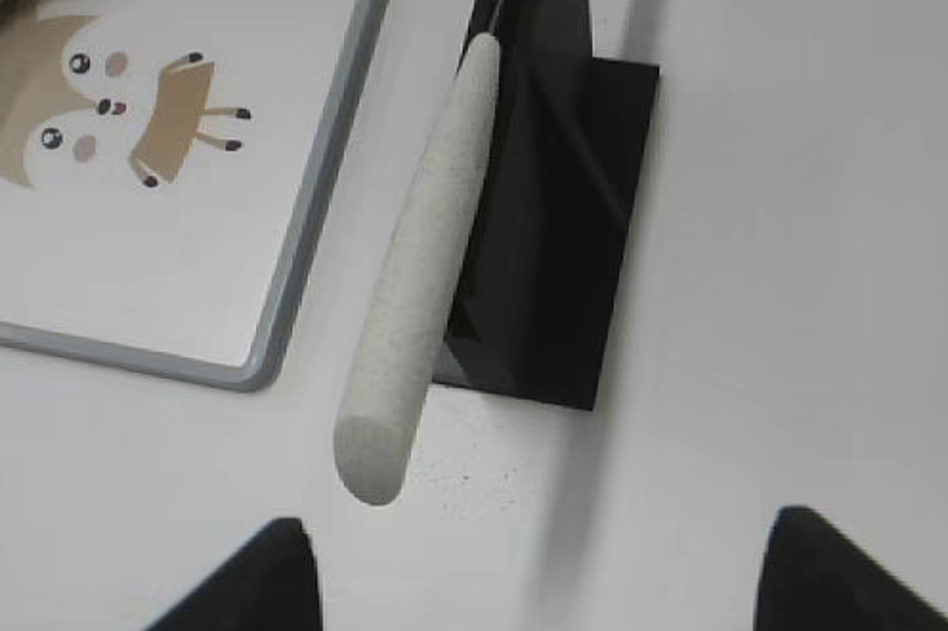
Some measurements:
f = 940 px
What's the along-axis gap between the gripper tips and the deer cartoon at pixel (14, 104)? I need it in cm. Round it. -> I'd say 35 cm.
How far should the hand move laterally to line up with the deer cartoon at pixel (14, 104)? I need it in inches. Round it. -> About 9 in left, I think.
